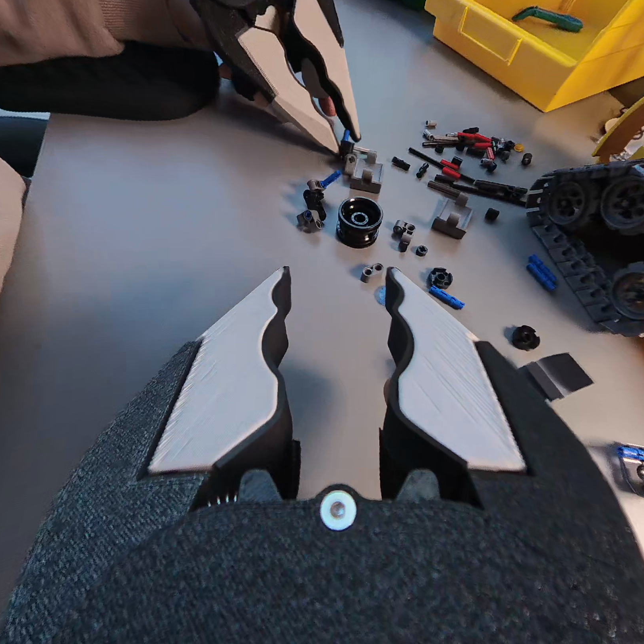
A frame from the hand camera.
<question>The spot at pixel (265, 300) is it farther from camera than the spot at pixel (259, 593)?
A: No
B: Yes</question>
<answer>B</answer>
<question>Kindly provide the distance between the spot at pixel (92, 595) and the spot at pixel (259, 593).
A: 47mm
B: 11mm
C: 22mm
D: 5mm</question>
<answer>C</answer>
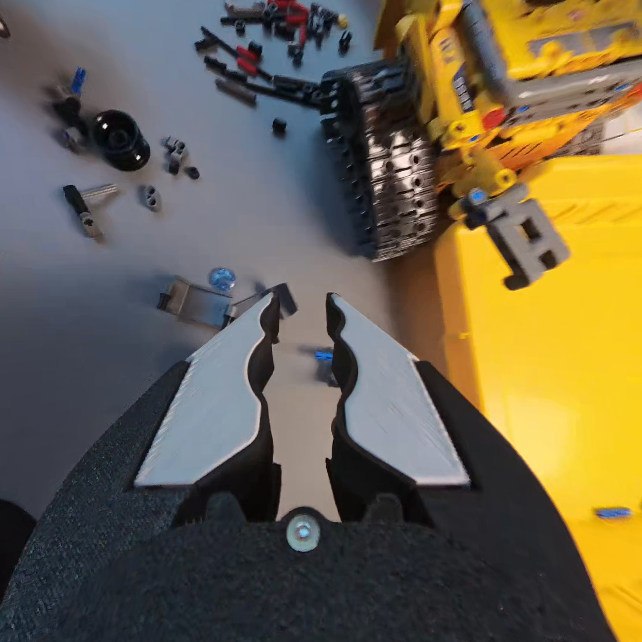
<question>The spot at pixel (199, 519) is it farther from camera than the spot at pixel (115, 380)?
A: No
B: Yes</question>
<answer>A</answer>
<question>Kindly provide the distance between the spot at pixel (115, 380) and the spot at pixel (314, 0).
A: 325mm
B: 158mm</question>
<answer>A</answer>
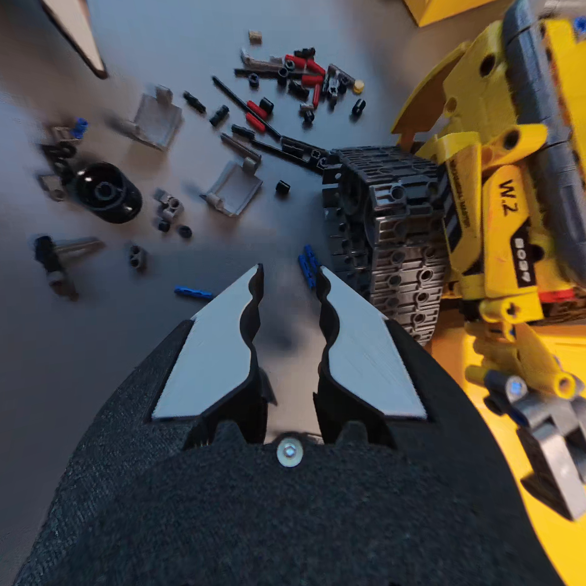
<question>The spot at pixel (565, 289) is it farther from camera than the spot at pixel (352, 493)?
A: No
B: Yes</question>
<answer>B</answer>
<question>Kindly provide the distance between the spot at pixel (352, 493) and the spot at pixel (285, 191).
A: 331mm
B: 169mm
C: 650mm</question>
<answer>B</answer>
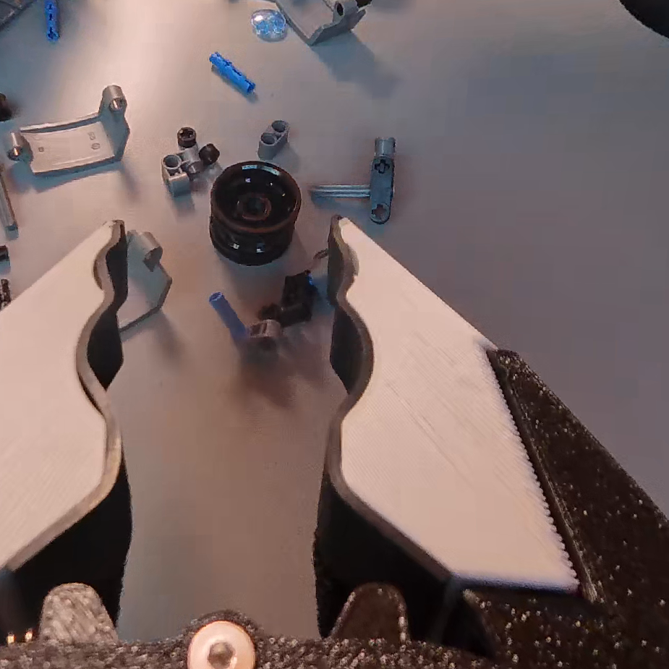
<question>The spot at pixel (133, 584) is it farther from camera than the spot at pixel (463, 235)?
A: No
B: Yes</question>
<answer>A</answer>
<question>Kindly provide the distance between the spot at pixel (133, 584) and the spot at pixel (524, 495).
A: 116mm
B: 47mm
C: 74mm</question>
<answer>A</answer>
